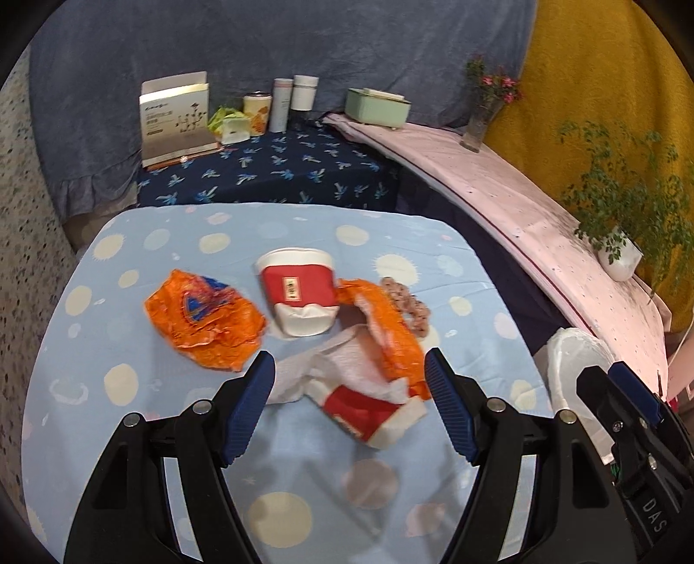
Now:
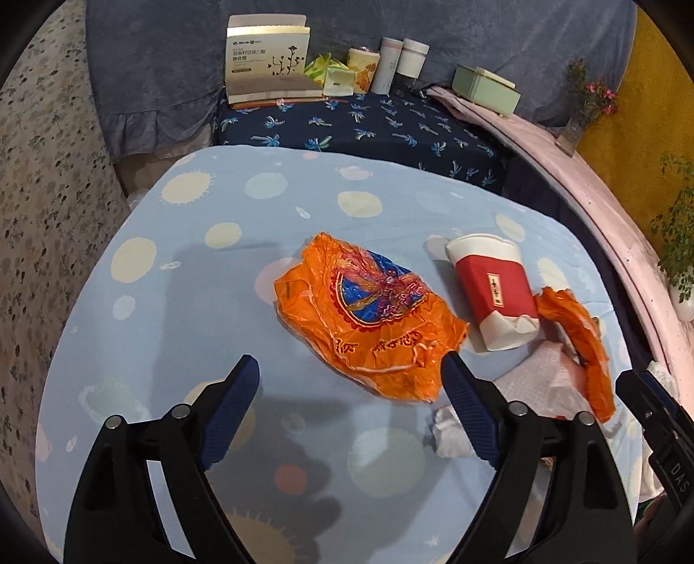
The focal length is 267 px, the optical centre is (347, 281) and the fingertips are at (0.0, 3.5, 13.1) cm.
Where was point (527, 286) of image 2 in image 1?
[329, 281]
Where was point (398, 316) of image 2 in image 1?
[208, 314]
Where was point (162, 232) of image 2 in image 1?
[94, 281]
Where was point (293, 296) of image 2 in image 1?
[155, 309]
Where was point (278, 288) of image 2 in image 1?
[146, 306]
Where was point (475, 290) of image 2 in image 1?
[269, 291]
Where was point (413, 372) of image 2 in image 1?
[217, 349]
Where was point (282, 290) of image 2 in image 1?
[148, 306]
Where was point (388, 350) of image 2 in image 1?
[197, 334]
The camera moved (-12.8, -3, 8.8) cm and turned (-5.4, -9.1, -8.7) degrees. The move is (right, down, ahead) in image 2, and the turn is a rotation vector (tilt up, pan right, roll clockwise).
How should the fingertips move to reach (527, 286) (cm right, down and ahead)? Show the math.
Same point in image 1: (329, 281)
Lens distortion: too large to triangulate
Estimated depth: about 19.0 cm
Right of the camera: about 15.2 cm
Down from the camera: about 0.4 cm
Offset = (right, down, depth) - fingertips = (15.2, 0.4, 19.0) - (0.0, 3.5, 13.1) = (15.2, -3.1, 5.9) cm
Would the fingertips close on that exact spot? no
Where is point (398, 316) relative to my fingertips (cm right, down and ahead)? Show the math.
Same point in image 1: (208, 314)
Lens distortion: too large to triangulate
Estimated depth: about 16.1 cm
Right of the camera = (x - centre x) * depth / focal length = (398 - 347) * 16.1 / 267 = 3.1 cm
Down from the camera = (y - centre y) * depth / focal length = (316 - 281) * 16.1 / 267 = 2.1 cm
Offset = (right, down, depth) - fingertips = (3.1, 2.1, 16.1) - (0.0, 3.5, 13.1) = (3.1, -1.4, 3.0) cm
Would the fingertips close on that exact spot? no
